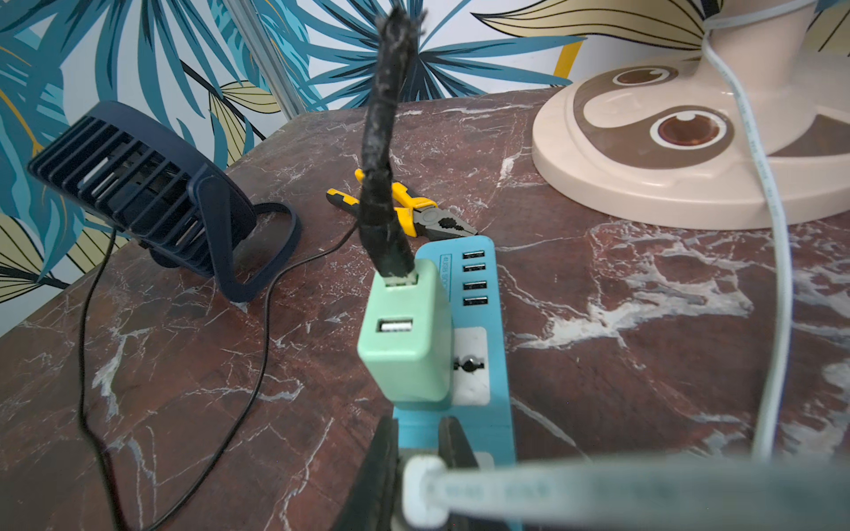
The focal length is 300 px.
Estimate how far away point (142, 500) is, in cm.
16.6
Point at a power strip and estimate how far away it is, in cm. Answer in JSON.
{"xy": [479, 316], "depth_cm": 14.8}
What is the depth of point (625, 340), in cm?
15.0
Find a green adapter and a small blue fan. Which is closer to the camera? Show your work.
Green adapter: pixel (404, 340), depth ≈ 9.7 cm
Small blue fan: pixel (137, 184), depth ≈ 20.3 cm
Comparison: 9.7 < 20.3
Closer: green adapter
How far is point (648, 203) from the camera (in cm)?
18.4
